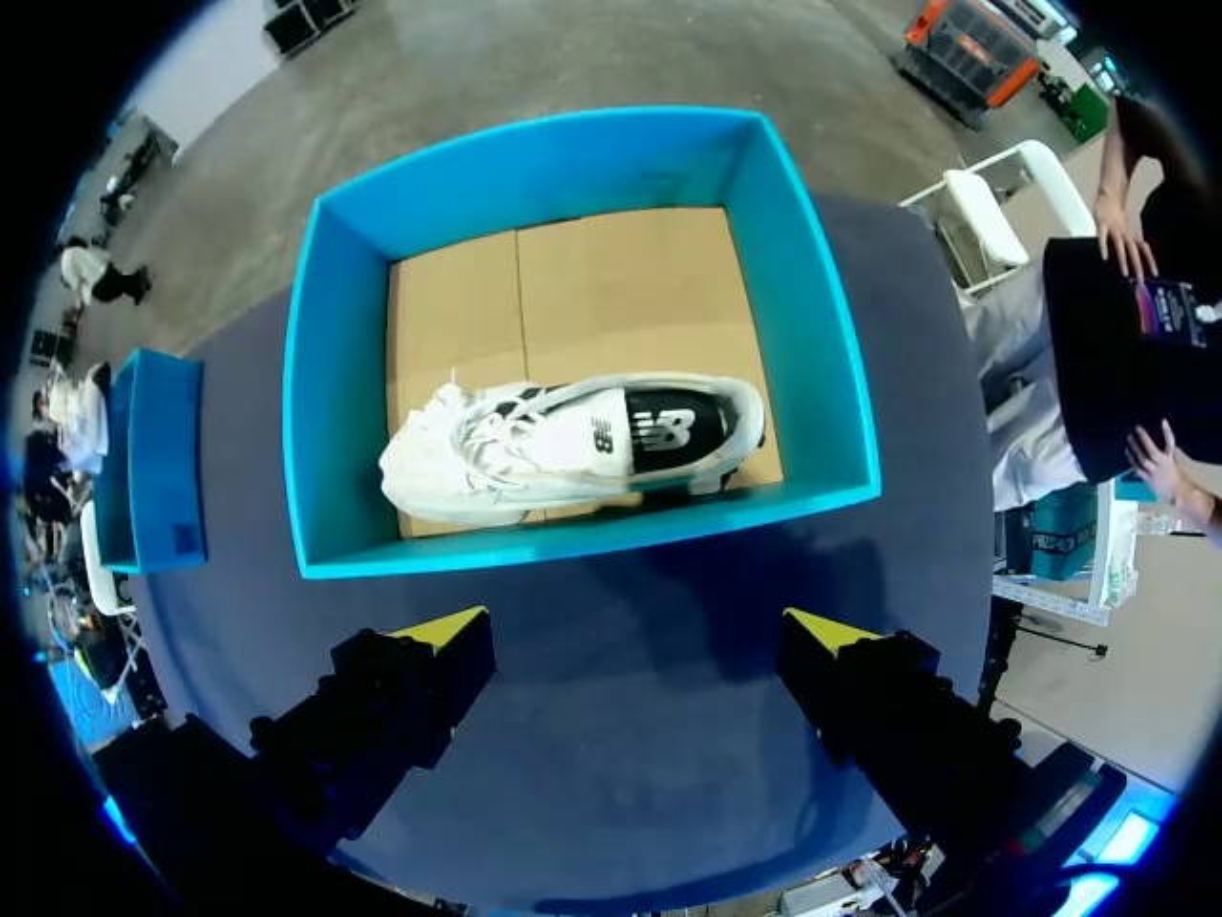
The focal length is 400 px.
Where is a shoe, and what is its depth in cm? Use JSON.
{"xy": [499, 453], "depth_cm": 24.6}
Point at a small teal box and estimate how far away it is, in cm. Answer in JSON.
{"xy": [566, 167], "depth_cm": 26.0}
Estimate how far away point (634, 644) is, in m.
0.338
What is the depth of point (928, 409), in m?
0.358
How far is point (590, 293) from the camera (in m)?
0.338
